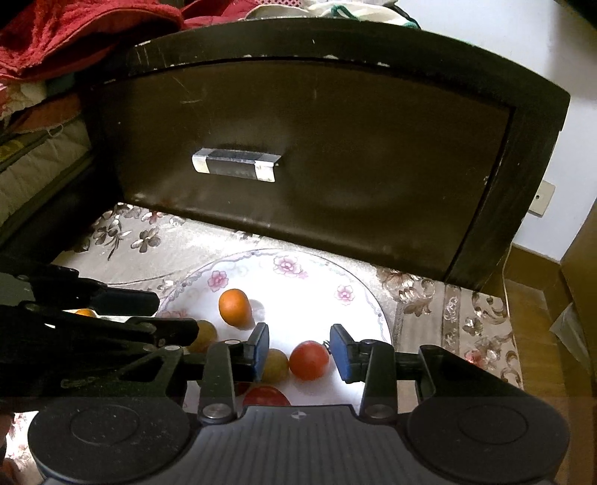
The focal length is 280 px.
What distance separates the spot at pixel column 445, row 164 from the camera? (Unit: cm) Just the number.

18.8

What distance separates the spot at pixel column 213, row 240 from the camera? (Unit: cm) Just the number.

30.2

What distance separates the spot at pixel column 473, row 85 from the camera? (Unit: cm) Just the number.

13.5

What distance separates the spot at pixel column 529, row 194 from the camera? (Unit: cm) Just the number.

16.7

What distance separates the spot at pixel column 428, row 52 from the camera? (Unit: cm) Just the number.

13.3

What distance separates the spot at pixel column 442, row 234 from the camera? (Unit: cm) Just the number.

23.0

